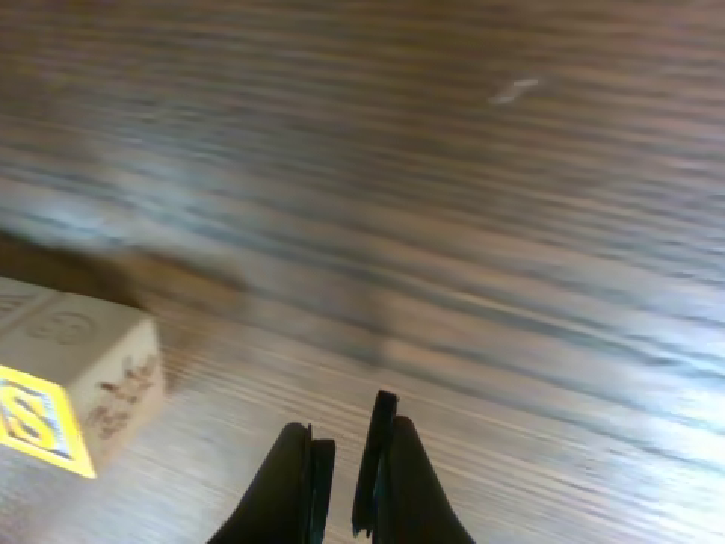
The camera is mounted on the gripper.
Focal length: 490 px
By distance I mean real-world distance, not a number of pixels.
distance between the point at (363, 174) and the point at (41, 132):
7.7cm
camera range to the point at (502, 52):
7.4cm
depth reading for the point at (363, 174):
8.9cm
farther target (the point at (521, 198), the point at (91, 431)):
The point at (91, 431)
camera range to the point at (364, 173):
8.9cm
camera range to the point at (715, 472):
9.6cm
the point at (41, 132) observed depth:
10.6cm
